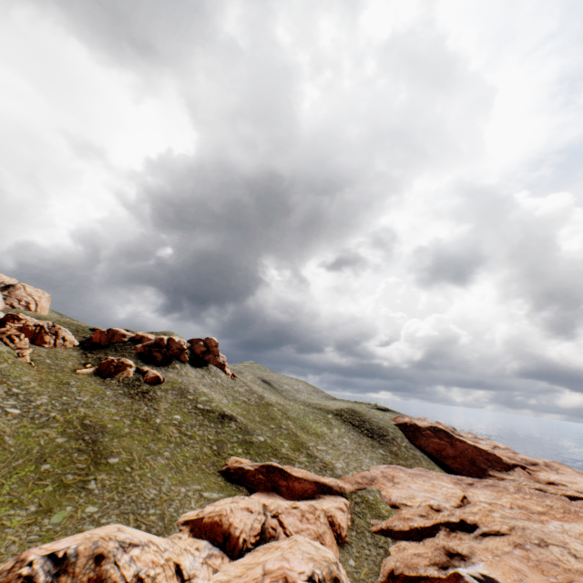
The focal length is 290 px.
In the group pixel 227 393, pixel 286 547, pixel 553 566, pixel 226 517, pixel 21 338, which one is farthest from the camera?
pixel 227 393

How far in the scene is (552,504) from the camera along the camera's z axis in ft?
153

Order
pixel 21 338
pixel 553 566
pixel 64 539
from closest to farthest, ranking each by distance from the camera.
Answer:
pixel 64 539 → pixel 553 566 → pixel 21 338

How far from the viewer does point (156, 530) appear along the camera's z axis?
88.9ft

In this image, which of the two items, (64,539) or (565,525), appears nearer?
(64,539)

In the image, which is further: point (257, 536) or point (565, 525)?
point (565, 525)

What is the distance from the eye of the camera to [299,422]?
6334 cm

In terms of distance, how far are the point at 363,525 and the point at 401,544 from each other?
4612mm

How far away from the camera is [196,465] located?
39188mm

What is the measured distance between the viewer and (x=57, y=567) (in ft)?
55.4

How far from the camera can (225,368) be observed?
7694 cm

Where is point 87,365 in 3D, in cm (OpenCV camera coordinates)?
(-3907, 1425, 5594)

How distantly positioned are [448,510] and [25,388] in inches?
2393

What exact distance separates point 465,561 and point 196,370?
55.4 m

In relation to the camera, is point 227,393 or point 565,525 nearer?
point 565,525

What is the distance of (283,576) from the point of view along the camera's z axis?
21359mm

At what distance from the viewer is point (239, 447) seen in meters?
46.2

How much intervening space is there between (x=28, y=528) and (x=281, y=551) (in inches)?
818

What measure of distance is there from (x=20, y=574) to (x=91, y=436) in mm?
23740

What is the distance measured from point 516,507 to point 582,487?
1111 inches

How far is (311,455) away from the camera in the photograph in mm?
50156

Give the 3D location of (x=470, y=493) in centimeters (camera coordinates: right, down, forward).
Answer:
(3043, 3431, 4956)

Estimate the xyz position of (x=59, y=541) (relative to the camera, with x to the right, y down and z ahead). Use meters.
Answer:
(-15.36, 16.57, 19.31)
